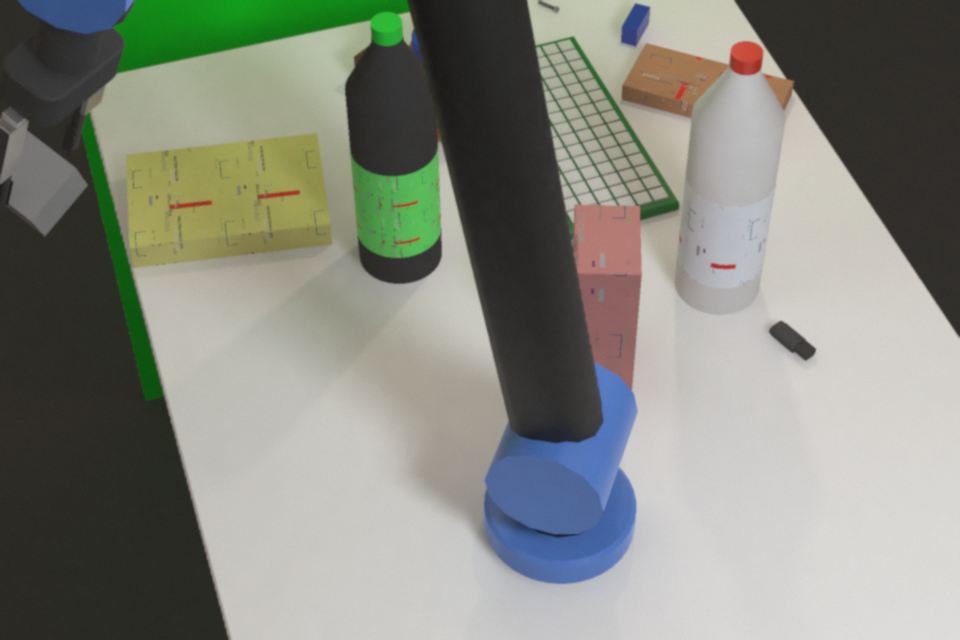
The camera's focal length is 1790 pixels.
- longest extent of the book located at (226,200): 0.21 m
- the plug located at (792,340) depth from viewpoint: 1.79 m
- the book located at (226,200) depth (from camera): 1.91 m
